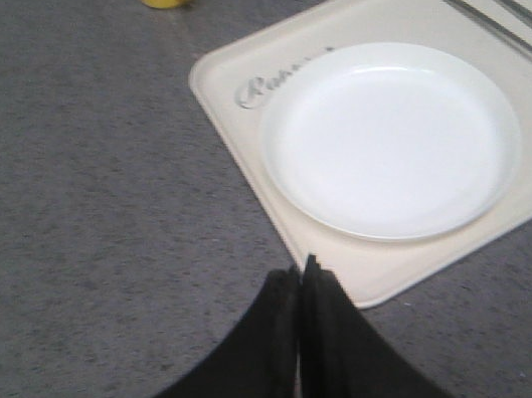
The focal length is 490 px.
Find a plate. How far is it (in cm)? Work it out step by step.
Position in the image: (392, 137)
Endpoints: (259, 141), (519, 141)
Size in pixels = 519 − 259 = 260 px
Real size ≈ 18.6 cm
Depth = focal length × real size ÷ size in pixels = 490 × 18.6 ÷ 260 = 35.1 cm
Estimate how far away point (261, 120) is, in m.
0.380
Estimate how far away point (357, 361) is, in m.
0.078
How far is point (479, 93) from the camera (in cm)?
38.1
